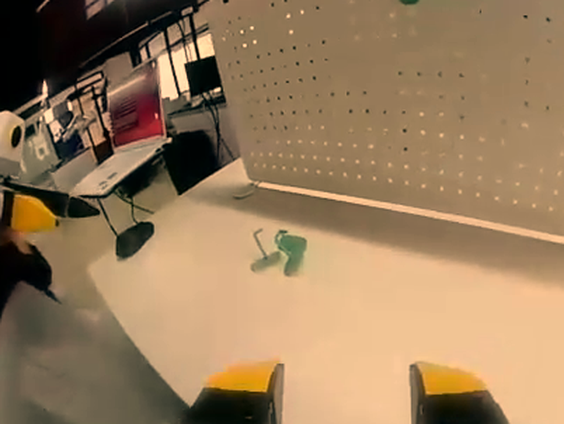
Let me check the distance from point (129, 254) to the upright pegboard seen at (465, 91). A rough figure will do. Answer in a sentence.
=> The distance of point (129, 254) from the upright pegboard seen at (465, 91) is about 61 centimeters.
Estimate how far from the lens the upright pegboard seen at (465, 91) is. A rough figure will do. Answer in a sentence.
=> Looking through the camera, the upright pegboard seen at (465, 91) is about 27 centimeters away.
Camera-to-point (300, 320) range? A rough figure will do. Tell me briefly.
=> The photo places point (300, 320) at a depth of 30 centimeters.
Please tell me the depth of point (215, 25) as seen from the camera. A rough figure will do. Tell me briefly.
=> The photo places point (215, 25) at a depth of 46 centimeters.
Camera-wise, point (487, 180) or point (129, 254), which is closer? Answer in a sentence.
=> Out of point (487, 180) and point (129, 254), closest to the camera is point (487, 180).
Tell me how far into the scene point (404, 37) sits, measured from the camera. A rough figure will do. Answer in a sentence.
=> From where the picture was taken, point (404, 37) is about 28 centimeters away.
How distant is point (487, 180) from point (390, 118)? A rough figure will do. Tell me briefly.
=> From point (390, 118) to point (487, 180) it is 15 centimeters.
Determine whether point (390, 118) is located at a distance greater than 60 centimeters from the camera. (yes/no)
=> No
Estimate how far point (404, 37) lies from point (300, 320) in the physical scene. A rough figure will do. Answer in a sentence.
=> In the real scene, point (300, 320) and point (404, 37) are separated by 35 centimeters, point to point.
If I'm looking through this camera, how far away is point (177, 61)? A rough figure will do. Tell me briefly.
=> Looking through the camera, point (177, 61) is about 524 centimeters away.
